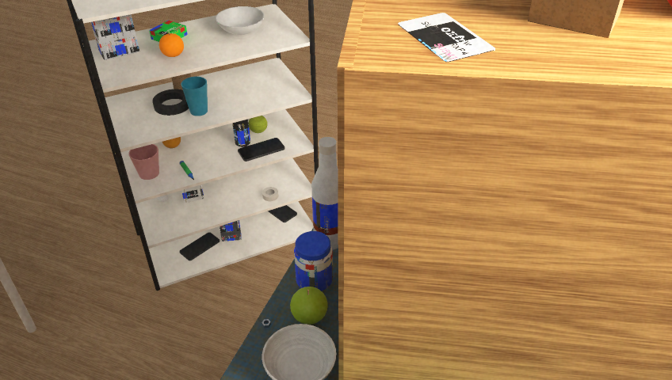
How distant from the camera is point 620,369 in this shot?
751 mm

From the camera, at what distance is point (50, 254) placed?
2290 mm

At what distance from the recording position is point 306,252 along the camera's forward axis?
103.5 centimetres

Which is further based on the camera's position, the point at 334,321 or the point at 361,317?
the point at 334,321

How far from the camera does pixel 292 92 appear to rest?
2.000 m

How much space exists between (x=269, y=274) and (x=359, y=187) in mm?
1645

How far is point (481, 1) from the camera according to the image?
0.636 m

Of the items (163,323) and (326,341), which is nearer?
(326,341)

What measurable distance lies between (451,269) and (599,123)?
0.739ft

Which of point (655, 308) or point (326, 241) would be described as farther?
point (326, 241)

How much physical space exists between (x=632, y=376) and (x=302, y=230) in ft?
5.512

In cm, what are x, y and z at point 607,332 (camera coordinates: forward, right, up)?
(71.0, 31.2, -16.3)

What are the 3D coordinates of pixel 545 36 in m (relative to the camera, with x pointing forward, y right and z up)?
(0.576, 0.195, 0.143)

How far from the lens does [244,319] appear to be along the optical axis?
2.057 metres

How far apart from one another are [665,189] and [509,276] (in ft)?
0.587

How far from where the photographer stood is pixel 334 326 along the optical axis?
3.399 ft

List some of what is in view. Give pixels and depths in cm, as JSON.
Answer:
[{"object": "bowl", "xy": [299, 353], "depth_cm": 99.1}, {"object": "bottle", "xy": [326, 191], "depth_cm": 108.0}, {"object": "jar", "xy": [313, 260], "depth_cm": 103.7}, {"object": "card", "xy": [446, 37], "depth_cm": 57.4}]

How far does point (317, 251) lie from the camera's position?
40.78 inches
